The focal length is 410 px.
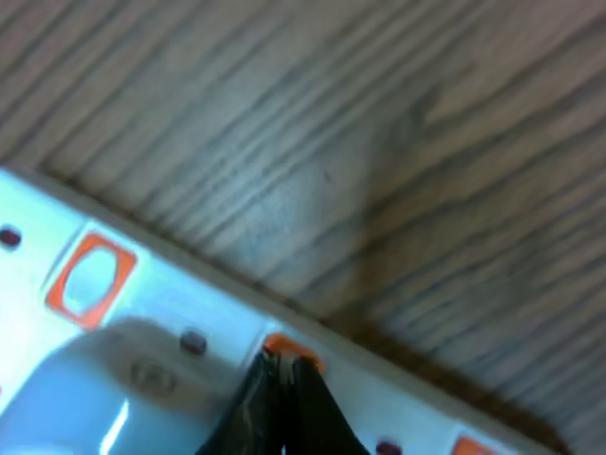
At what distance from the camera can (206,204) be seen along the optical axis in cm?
12.4

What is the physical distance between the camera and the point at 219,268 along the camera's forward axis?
12.4cm

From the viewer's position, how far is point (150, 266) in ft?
0.348

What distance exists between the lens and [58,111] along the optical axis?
12.5 cm

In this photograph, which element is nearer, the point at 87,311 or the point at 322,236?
the point at 87,311

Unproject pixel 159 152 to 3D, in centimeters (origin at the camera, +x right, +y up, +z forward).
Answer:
(-4.4, 2.3, 12.4)

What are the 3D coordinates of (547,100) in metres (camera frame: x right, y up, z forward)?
(0.068, 0.036, 0.116)

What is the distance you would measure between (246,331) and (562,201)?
9.5cm

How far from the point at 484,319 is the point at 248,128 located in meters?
0.090

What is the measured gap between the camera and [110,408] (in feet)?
0.245

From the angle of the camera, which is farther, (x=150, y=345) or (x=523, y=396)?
(x=523, y=396)

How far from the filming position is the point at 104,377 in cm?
7.8

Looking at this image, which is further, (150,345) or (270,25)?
(270,25)

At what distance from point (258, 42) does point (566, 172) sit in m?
0.096

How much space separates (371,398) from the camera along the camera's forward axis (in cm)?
10.5

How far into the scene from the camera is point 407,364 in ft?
0.408

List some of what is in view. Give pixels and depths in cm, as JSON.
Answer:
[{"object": "orange-marked switch", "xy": [285, 348], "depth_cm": 10.5}]

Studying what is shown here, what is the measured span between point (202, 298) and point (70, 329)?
34mm
